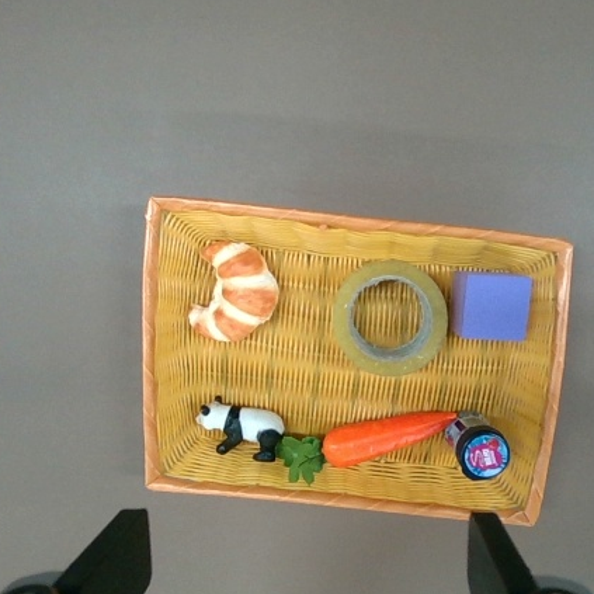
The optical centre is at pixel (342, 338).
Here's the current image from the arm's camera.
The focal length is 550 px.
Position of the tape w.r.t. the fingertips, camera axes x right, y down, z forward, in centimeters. 6.2, -4.0, 36.4
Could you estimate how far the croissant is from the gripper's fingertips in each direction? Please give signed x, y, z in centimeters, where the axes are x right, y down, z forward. -8.1, -10.7, 35.2
